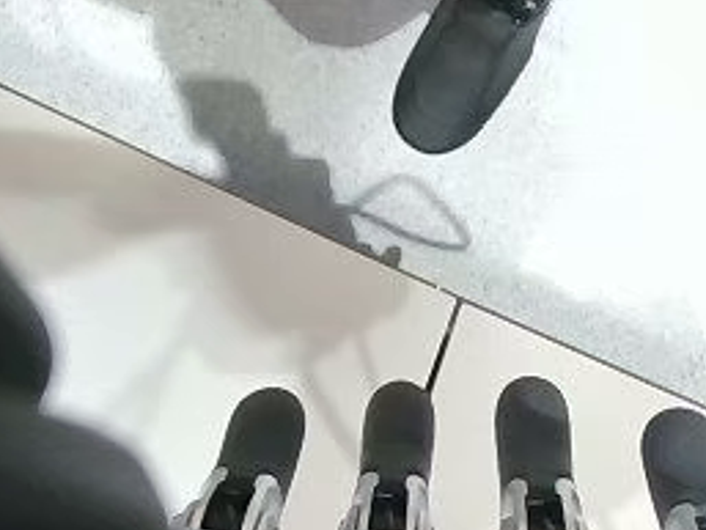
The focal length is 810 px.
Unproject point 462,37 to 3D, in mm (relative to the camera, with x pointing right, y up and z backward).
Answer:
(70, 140, -547)

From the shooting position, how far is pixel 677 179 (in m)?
0.561

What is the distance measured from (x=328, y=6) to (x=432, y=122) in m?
0.102

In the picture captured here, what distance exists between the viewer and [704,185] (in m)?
0.558

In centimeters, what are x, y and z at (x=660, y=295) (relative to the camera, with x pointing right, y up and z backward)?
(21.5, -2.0, -56.7)

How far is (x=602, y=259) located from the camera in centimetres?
57.1

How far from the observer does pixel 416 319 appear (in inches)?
16.42

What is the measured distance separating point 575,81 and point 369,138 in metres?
0.142

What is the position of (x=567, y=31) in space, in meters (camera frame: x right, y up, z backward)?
(0.141, 0.149, -0.565)

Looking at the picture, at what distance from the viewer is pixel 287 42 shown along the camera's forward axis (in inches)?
23.25

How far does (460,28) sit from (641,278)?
0.204m

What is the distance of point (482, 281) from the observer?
23.04 inches

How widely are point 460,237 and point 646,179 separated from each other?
131 millimetres

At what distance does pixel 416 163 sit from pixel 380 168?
0.98 inches

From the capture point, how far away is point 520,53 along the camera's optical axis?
554mm

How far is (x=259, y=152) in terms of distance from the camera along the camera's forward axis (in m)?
0.602

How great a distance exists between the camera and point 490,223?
1.909ft
